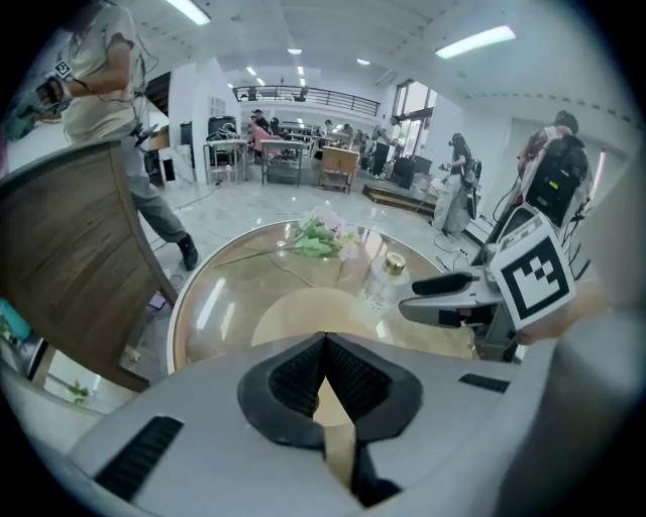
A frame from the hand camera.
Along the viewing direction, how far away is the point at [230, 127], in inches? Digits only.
70.9
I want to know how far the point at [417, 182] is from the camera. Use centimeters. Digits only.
272.7
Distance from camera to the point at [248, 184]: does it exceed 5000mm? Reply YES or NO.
NO
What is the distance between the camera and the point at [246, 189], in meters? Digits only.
2.029
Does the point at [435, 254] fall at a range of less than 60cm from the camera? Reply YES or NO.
NO
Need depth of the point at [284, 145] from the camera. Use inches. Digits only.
79.5
